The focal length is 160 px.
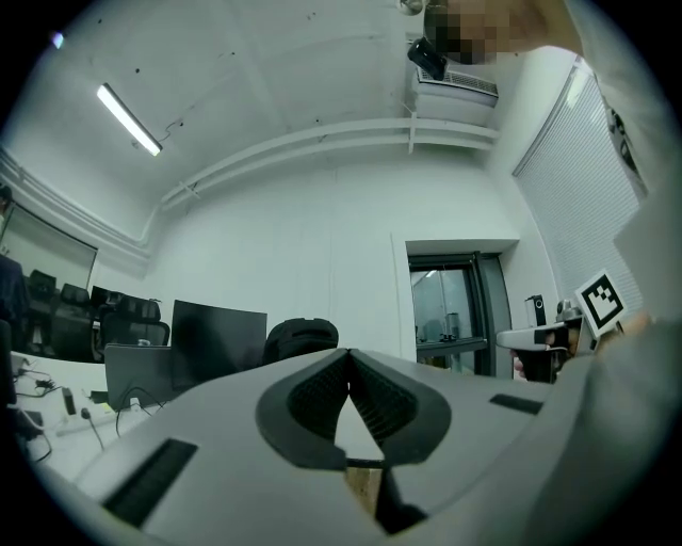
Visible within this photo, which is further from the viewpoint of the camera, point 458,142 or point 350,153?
point 350,153

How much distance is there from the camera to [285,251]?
1401mm

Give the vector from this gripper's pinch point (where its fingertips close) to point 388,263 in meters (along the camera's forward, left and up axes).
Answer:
(1.090, -0.337, 0.114)

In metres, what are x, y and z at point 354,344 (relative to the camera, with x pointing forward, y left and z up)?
(1.071, -0.079, -0.515)

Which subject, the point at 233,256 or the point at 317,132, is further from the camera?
the point at 233,256

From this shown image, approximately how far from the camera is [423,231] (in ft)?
4.017

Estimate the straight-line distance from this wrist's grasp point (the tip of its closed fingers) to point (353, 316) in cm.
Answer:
105.8

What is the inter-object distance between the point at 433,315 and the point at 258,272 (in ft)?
5.412

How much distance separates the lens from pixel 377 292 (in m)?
1.150

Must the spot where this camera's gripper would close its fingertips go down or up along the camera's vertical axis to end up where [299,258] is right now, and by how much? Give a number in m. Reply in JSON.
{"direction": "up", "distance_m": 0.167}

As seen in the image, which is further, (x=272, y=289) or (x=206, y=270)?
(x=206, y=270)

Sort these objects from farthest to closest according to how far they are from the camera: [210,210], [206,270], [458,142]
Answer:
[210,210]
[206,270]
[458,142]

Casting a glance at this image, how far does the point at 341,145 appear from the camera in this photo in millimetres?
1352

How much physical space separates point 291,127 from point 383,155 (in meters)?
1.182

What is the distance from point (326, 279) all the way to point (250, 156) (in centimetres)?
167.5

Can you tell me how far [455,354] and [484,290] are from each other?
646 mm

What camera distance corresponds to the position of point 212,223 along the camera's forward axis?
1.766 metres

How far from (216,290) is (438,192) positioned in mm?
2426

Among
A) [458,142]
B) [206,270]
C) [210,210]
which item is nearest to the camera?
[458,142]

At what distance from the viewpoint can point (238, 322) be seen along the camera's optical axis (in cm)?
74.9

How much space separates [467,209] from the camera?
1219mm

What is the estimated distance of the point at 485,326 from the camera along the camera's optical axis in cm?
114.3

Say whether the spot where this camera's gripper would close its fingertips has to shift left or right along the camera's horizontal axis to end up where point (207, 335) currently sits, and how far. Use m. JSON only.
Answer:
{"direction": "left", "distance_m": 0.597}

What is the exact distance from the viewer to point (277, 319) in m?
1.218

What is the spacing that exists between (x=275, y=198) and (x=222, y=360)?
1.646m

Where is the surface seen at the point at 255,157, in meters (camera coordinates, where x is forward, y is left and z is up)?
(1.465, 0.996, 1.301)

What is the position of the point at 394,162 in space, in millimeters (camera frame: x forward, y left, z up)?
(1530, -568, 1204)
